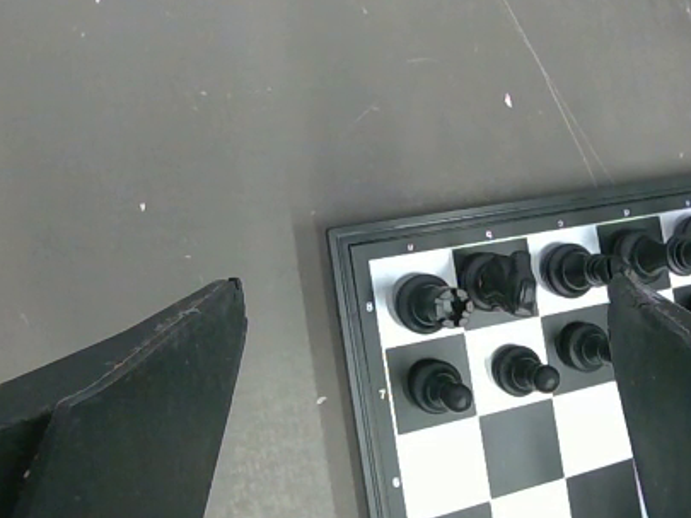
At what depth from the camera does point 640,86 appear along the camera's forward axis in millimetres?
321

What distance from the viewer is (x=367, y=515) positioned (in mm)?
274

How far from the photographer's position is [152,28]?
0.272 meters

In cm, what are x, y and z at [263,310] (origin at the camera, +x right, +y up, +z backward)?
(-3.3, -2.1, -28.1)

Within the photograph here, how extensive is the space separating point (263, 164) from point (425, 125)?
0.075 meters

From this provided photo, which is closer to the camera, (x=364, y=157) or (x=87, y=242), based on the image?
(x=87, y=242)

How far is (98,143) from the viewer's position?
26.8 cm

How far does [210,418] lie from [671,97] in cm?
29.7

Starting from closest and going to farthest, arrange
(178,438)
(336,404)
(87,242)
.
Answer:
(178,438) < (87,242) < (336,404)

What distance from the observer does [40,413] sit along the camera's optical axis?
0.081 meters

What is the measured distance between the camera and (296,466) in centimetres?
28.3

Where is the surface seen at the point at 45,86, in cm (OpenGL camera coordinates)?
(-11.5, 6.7, -26.4)

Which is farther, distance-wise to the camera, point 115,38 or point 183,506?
point 115,38

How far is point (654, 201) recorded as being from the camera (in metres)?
0.299

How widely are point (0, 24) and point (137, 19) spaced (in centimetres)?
4.9

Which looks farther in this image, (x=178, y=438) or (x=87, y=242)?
(x=87, y=242)

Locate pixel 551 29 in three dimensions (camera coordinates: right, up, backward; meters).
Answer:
(0.101, 0.112, -0.311)

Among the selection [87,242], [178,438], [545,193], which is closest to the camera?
[178,438]

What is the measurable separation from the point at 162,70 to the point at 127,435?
0.206m

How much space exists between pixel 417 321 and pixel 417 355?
0.051ft

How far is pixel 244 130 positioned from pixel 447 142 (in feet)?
0.295

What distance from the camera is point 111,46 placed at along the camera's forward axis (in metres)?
0.269

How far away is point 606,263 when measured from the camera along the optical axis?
278mm
